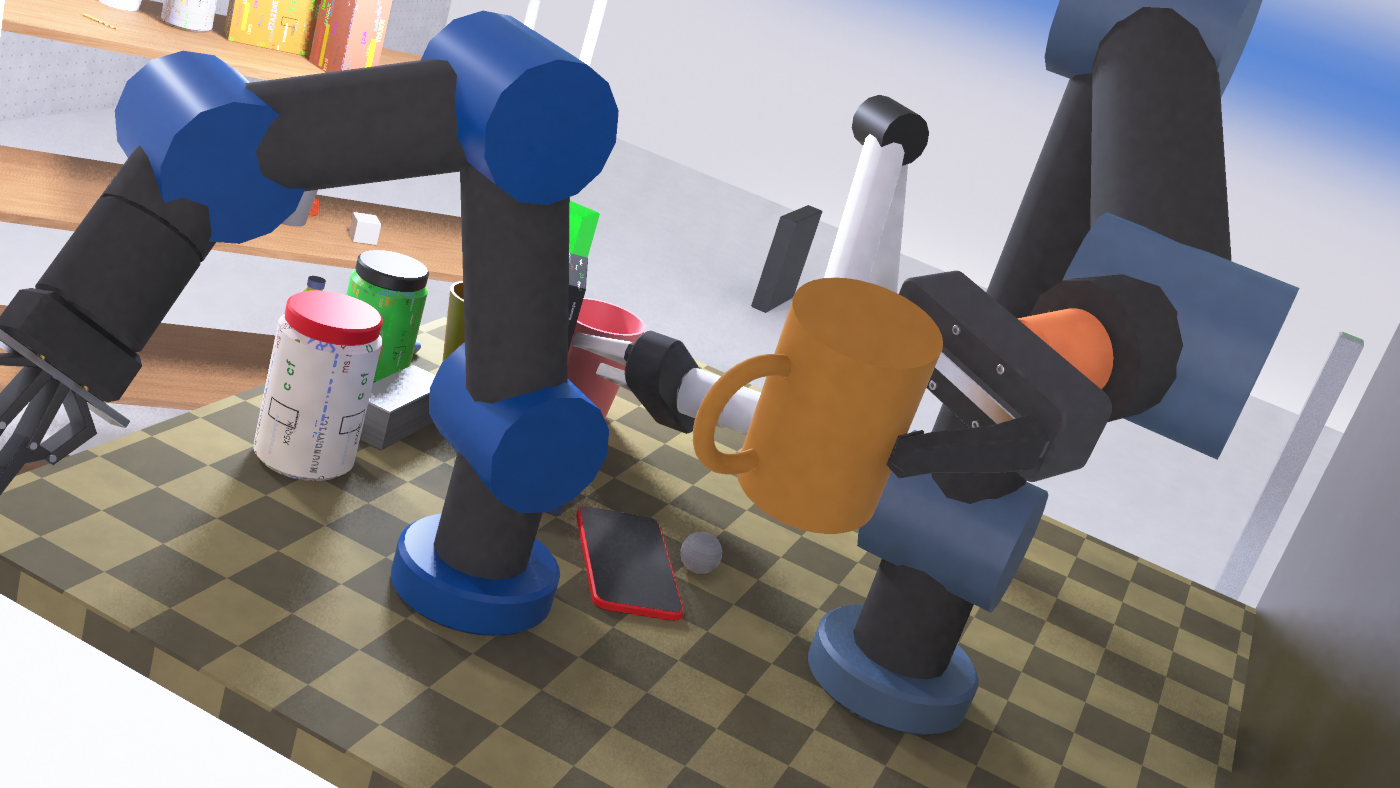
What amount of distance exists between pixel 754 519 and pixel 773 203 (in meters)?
4.626

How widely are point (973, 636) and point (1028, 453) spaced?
66.5 centimetres

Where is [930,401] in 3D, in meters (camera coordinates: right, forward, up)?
(0.671, 4.396, -0.022)

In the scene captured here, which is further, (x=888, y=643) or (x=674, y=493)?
(x=674, y=493)

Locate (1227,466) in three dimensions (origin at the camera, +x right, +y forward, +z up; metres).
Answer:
(1.626, 4.654, -0.223)

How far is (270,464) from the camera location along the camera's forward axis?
1244mm

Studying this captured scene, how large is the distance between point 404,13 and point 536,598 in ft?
17.084

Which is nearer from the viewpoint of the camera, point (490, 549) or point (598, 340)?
point (490, 549)

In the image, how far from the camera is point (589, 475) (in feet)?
3.646

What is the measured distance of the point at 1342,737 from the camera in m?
0.900

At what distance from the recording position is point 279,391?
122.3 centimetres

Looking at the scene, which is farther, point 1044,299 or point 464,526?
point 464,526

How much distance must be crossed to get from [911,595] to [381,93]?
539 millimetres

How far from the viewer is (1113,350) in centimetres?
79.4

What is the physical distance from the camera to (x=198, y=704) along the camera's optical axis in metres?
0.998

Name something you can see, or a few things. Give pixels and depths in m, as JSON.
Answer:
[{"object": "phone", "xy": [628, 564], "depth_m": 1.267}, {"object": "block", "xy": [397, 407], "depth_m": 1.336}]

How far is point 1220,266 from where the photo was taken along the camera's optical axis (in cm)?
81.8

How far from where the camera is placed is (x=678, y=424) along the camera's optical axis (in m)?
1.403
